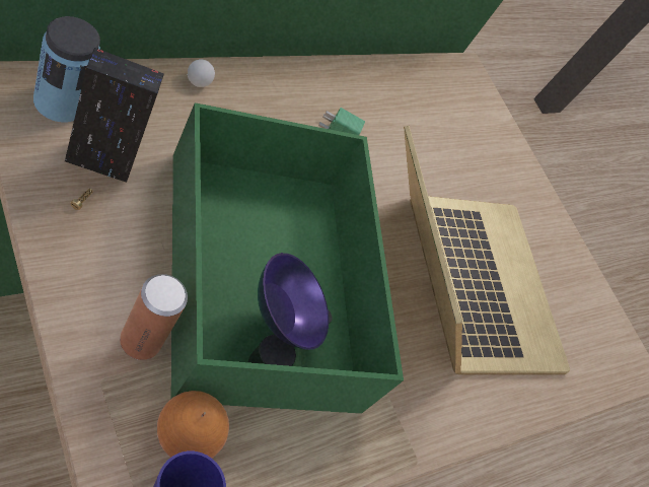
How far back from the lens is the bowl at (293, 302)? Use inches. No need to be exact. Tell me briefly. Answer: Its depth is about 42 in.
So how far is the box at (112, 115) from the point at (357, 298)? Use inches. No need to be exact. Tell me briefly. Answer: Just about 16 in.
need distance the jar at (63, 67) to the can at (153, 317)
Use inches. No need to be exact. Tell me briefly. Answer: About 15 in apart.
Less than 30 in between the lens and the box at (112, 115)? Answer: no
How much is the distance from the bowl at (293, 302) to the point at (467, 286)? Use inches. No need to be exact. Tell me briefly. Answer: Looks like 13 in.
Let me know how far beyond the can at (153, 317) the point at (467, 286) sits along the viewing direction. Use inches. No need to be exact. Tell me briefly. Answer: My estimate is 14 in.
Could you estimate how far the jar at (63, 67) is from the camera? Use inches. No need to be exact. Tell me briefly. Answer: 40 in.
